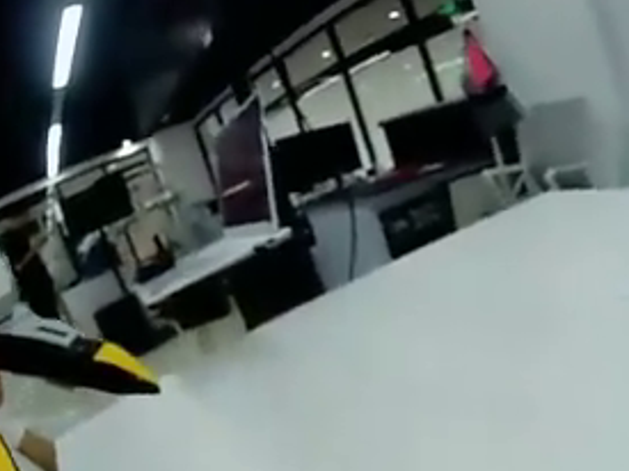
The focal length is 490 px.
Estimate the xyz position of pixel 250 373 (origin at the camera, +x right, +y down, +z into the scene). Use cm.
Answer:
(-7.6, 16.0, 54.5)

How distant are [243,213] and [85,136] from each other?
4282 mm

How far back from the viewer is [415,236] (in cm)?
227.2

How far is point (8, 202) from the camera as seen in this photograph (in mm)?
4226

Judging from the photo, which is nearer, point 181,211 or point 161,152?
point 181,211

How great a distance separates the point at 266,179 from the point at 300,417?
0.47 metres

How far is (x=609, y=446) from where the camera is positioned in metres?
0.24

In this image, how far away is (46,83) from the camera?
3.25 m

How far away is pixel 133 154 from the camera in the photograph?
15.818 ft

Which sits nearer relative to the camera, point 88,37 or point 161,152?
point 88,37

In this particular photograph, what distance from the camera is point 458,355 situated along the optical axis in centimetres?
43.2

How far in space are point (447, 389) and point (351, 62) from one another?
157.34 inches

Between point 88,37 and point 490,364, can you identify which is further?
point 88,37

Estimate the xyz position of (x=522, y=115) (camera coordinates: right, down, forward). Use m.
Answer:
(1.071, -0.675, 2.339)

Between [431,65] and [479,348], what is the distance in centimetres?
343.8

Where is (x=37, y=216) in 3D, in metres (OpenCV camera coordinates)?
(-2.796, -0.319, 4.346)

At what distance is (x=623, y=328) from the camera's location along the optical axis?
377 mm

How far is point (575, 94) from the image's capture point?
2.06 m

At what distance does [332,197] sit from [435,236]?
1.779 ft

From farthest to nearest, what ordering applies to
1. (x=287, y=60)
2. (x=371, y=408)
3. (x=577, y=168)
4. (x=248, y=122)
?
(x=287, y=60), (x=577, y=168), (x=248, y=122), (x=371, y=408)

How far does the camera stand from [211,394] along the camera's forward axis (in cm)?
52.0

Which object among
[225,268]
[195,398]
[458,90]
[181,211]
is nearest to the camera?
[195,398]

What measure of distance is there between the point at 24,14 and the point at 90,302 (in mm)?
2032
